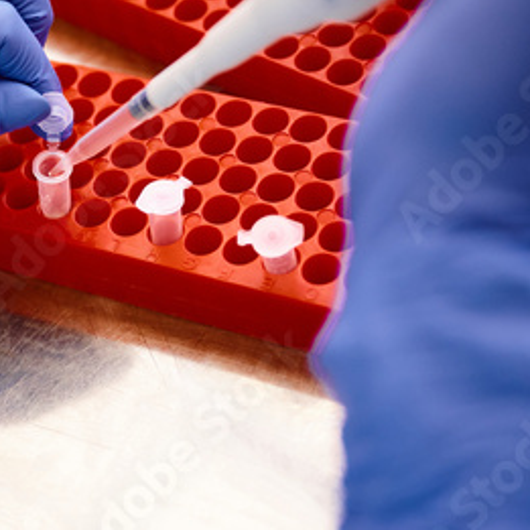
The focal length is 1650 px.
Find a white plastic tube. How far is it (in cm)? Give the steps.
Location: (53, 183)
Opposite edges: (49, 151), (57, 216)
Size in the image = √((57 − 49)² + (216 − 151)²) = 65 px
Real size ≈ 2.1 cm
Distance = focal length × real size / size in the image = 1650 × 2.1 / 65 = 53.3 cm
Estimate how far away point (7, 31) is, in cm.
51.6
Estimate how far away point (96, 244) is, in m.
0.523
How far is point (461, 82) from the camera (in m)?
0.382
